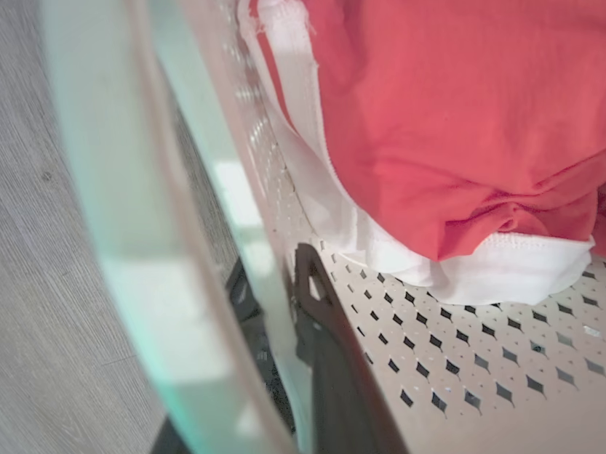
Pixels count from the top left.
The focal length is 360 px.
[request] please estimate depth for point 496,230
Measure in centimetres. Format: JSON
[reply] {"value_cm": 15.8}
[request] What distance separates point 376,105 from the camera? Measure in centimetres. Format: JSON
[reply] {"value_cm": 12.0}
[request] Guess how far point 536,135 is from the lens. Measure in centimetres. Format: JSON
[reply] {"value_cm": 13.3}
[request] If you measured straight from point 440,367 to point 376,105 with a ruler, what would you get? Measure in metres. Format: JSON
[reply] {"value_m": 0.114}
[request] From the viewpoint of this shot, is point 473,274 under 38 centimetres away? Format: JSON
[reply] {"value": true}
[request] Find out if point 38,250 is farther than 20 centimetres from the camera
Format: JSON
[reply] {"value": true}
